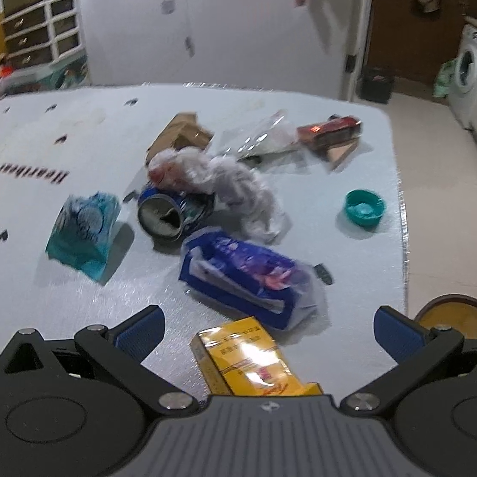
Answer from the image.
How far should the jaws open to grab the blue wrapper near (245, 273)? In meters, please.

0.063m

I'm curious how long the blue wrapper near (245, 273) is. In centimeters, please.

14.3cm

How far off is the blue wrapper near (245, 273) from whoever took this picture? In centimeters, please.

26.6cm

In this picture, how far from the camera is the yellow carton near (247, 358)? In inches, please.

9.0in

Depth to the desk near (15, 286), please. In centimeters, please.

29.0cm

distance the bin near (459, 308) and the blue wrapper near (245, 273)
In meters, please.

0.548m

